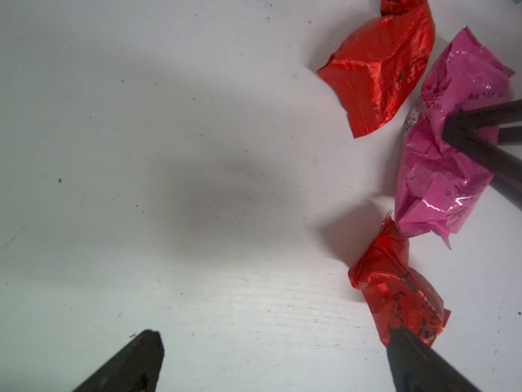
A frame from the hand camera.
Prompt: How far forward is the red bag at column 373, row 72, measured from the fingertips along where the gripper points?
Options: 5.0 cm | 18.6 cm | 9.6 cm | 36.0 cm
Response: 9.6 cm

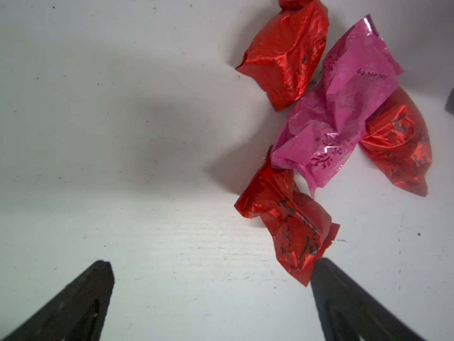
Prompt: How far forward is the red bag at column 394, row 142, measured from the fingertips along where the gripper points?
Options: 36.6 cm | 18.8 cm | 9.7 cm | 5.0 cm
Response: 9.7 cm

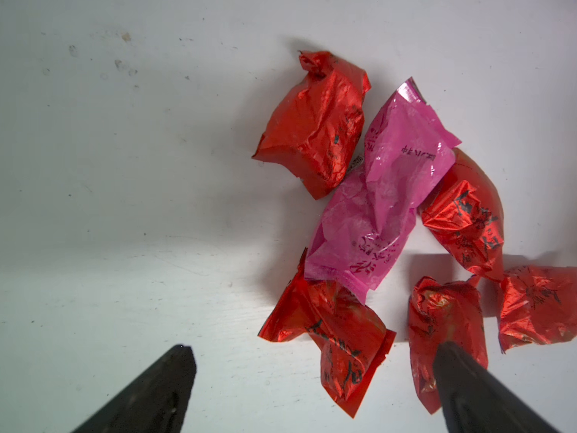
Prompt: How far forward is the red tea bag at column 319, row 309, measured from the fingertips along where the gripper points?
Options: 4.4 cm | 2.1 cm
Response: 4.4 cm

